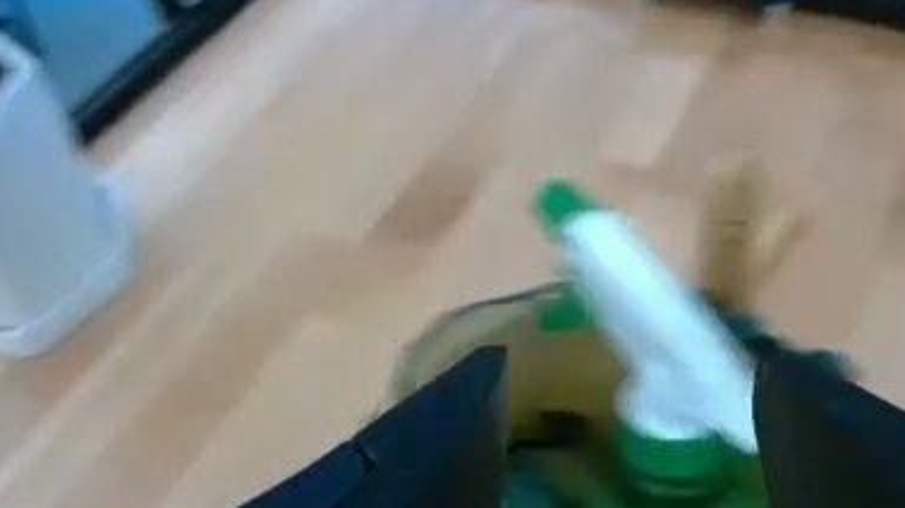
Is my end effector aligned on the sprayer at 652,346 inside 2.5 cm?
(A) No (B) Yes
(A)
Teleop check — nudging the hand 7 cm forward, would it still be short of the sprayer at 652,346?
(A) Yes (B) No
(A)
